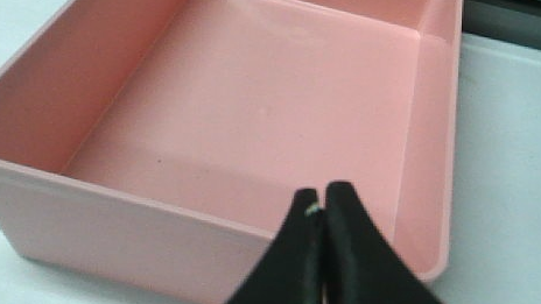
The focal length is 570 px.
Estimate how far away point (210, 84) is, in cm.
44.9
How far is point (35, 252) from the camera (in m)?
0.32
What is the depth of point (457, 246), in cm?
38.0
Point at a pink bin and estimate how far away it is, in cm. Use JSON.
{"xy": [259, 50], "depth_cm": 48.7}
